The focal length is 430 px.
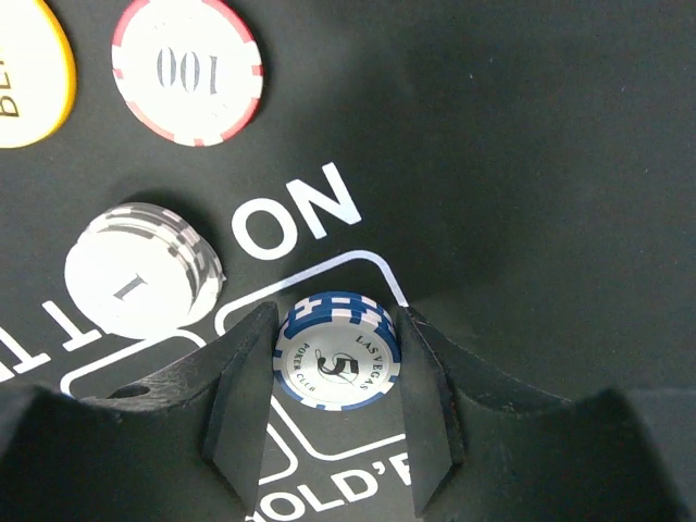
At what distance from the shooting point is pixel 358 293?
156 millimetres

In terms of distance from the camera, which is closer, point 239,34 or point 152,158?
point 239,34

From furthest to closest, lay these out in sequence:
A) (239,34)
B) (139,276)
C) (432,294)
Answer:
(432,294) > (139,276) > (239,34)

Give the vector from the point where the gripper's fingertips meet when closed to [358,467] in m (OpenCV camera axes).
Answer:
(0.009, 0.079, 0.051)

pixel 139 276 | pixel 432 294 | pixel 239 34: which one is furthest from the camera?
pixel 432 294

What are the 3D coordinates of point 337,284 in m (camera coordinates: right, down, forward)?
(-0.003, 0.009, 0.155)

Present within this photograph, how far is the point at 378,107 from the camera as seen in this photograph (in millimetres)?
128

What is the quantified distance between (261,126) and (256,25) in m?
0.027

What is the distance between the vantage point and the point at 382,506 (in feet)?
0.701

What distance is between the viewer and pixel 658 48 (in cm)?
12.0

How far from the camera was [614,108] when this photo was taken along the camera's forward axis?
5.01 inches

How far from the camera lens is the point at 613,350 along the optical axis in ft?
0.551

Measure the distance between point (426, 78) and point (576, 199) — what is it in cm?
6.4

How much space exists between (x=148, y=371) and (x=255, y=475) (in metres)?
0.088

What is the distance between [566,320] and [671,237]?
0.045m

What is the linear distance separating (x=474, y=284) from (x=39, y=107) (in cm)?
15.0

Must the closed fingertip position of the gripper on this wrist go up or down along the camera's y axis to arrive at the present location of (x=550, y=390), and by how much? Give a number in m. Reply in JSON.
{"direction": "down", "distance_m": 0.036}

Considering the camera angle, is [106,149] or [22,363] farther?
[22,363]

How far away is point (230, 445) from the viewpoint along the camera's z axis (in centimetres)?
8.4

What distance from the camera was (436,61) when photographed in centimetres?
12.3

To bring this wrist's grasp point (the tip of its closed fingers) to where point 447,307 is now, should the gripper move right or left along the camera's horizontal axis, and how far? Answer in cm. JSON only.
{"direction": "right", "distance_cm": 4.1}

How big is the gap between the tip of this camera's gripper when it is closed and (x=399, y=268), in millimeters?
27

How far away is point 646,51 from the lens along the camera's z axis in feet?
0.395

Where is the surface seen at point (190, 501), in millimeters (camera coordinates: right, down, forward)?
(-25, 40, 70)

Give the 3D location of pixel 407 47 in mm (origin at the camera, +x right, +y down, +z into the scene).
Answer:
(18, -60, 121)

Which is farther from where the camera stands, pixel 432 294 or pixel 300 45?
pixel 432 294

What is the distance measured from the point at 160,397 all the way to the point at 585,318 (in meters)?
0.152
